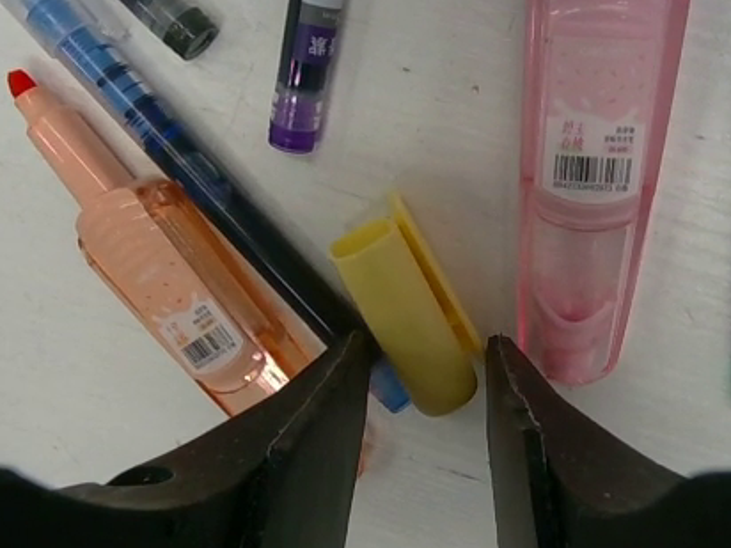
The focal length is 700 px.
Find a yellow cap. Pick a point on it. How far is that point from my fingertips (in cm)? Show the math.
Where the fingertips would meet: pixel (425, 353), depth ≈ 14.9 cm
Yellow cap: pixel (405, 305), depth ≈ 13.2 cm
Forward = object depth - fingertip depth = 13.2 - 14.9 = -1.7 cm
Right of the fingertips ≈ -0.3 cm
Down from the fingertips ≈ -1.1 cm
Total distance = √(forward² + right² + down²) = √((-1.7)² + (-0.3)² + (-1.1)²) = 2.0 cm
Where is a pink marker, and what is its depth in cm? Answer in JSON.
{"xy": [605, 142], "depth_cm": 11.9}
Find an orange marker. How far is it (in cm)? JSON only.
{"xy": [171, 258], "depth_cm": 14.7}
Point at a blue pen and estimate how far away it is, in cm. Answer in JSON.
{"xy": [64, 18], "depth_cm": 13.7}
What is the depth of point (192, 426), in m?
0.18
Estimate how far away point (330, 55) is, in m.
0.13
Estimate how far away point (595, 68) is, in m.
0.11
